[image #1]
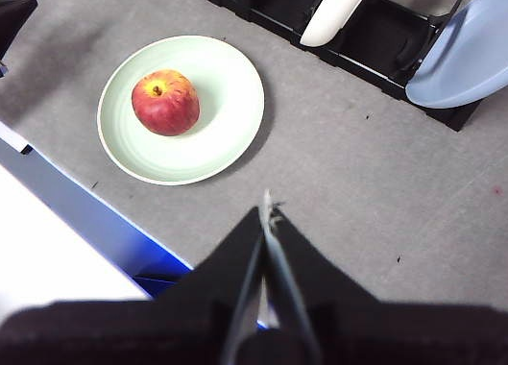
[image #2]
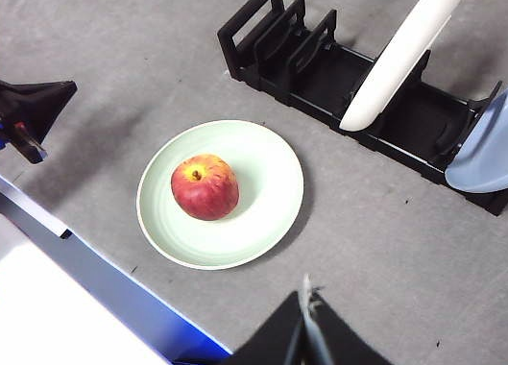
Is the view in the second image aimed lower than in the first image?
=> no
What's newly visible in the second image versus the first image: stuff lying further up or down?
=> up
